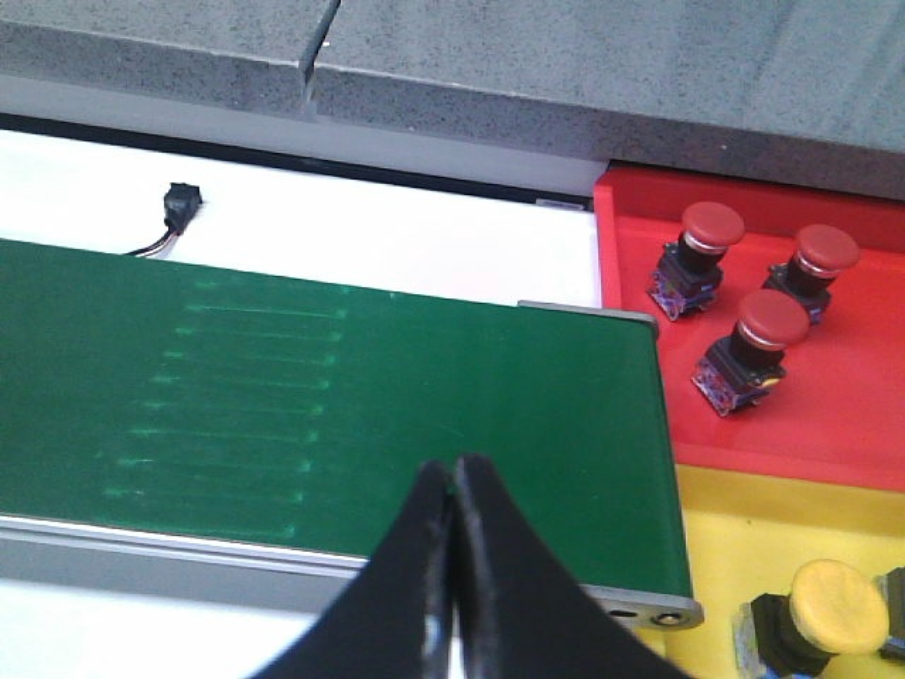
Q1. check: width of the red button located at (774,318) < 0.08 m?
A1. yep

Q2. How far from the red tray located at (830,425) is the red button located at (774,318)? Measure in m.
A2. Approximately 0.100 m.

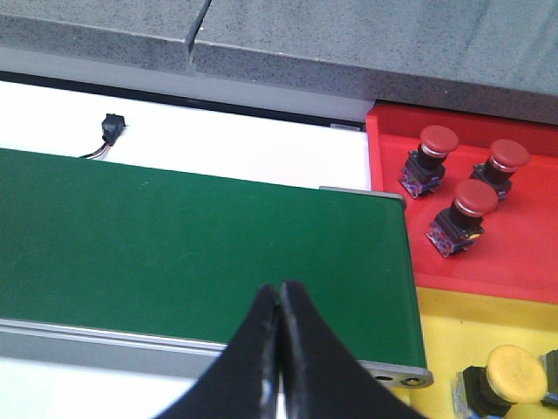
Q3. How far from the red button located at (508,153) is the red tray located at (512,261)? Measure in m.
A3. Approximately 0.107 m.

